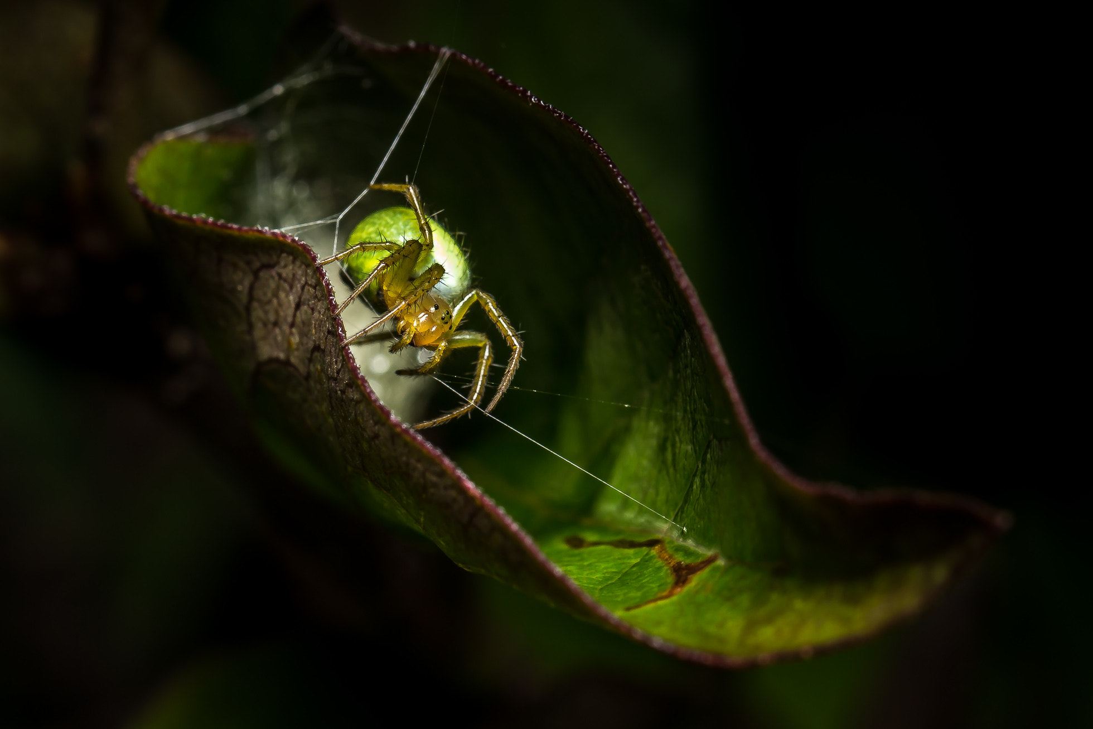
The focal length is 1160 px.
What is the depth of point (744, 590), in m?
0.04
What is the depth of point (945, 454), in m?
0.07
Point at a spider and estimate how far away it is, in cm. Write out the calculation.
Position in the image: (421, 293)
Opposite edges: (371, 186), (495, 405)
Span in the image = sqrt((495 - 371)**2 + (405 - 186)**2) = 252 px
Actual span ~ 1.1 cm
Depth = focal length * actual span / span in the image = 1160 * 1.1 / 252 = 5.1 cm
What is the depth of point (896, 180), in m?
0.06
